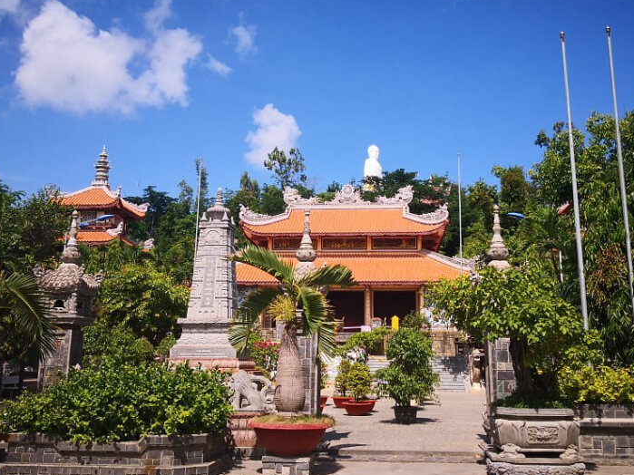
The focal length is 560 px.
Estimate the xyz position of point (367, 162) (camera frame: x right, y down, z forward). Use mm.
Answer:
(5363, -7868, 58815)

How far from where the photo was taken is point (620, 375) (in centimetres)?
903

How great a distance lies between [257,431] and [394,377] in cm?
665

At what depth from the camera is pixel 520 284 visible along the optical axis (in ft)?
26.8

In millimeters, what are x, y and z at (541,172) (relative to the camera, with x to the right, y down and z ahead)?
(7218, -2080, 17684)

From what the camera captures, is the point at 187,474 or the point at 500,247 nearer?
the point at 187,474

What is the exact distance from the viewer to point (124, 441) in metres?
7.75

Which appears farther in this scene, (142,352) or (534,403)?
(142,352)

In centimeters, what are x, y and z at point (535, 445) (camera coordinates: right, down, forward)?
(302, 288, 763)

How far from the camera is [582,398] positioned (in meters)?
8.91

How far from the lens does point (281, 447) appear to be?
777 centimetres

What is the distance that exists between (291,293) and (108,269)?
22.1m

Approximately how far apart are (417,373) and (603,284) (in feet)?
15.9

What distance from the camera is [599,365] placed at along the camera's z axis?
9616mm

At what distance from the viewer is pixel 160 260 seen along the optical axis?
36915 mm

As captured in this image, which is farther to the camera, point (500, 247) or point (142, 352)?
point (142, 352)

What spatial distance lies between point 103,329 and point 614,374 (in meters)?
18.9

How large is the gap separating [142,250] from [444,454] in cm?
3327

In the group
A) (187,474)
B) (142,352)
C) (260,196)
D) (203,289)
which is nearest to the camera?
(187,474)

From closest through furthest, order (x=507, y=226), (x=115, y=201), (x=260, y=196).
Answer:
(x=507, y=226) → (x=115, y=201) → (x=260, y=196)

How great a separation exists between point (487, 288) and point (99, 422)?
18.9ft

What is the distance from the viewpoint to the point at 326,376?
957 inches

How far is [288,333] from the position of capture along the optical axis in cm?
876
